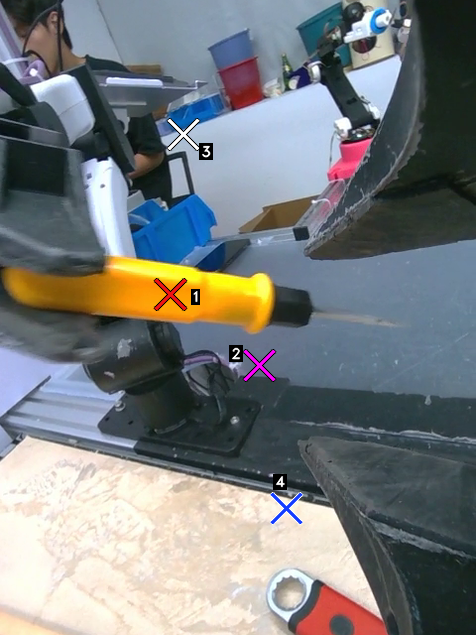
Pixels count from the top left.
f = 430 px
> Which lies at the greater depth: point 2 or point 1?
point 2
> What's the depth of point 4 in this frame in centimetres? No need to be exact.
33
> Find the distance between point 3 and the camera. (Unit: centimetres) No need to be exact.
262
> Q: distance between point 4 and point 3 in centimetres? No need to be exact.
264
